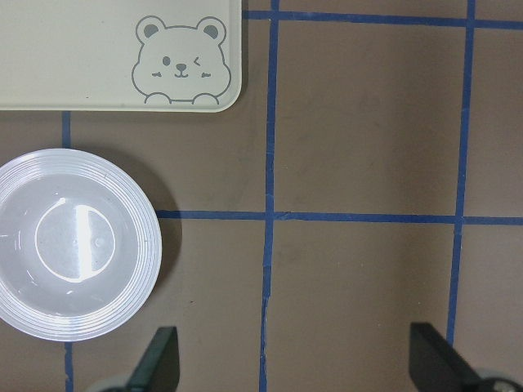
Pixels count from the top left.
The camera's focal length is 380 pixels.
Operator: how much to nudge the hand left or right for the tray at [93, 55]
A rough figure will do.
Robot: left 21 centimetres
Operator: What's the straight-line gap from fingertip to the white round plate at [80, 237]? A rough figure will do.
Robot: 38 centimetres
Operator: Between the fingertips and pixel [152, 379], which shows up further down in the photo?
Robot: pixel [152, 379]
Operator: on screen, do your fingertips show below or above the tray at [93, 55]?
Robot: below
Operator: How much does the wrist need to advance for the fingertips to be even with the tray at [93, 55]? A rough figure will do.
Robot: 30 centimetres
